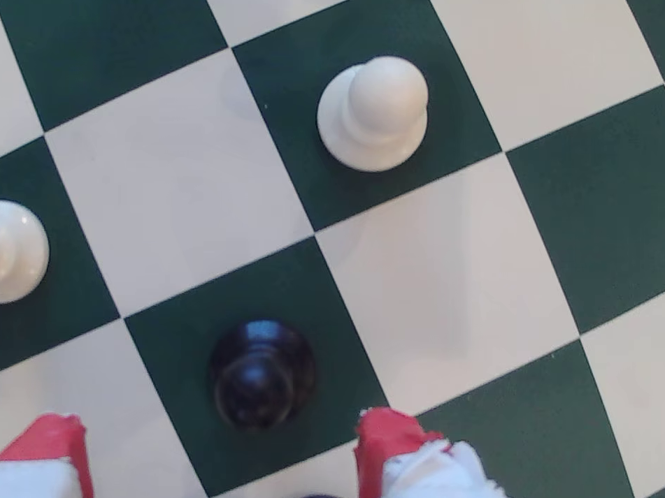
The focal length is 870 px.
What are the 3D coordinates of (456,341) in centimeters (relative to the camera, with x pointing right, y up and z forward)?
(2.2, -1.6, 15.2)

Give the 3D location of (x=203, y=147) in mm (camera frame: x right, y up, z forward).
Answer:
(-22, 18, 150)

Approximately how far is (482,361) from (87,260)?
7.3 cm

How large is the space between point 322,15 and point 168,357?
0.219 feet

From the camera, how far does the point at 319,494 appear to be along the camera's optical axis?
15.1cm

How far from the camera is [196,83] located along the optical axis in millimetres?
149

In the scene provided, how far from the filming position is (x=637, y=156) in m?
0.153

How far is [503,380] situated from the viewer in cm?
15.2

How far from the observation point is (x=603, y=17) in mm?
152

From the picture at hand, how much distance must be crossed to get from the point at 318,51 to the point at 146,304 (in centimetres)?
5.4

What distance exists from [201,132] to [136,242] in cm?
2.3

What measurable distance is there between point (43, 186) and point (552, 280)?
0.306 feet

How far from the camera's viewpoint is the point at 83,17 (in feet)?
0.487

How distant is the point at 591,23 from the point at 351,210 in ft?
0.193

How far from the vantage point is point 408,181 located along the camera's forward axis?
0.151 meters

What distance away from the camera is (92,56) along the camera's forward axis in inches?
5.85

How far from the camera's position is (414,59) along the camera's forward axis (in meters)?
0.151

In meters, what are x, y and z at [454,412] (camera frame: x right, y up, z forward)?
(0.022, -0.029, 0.152)
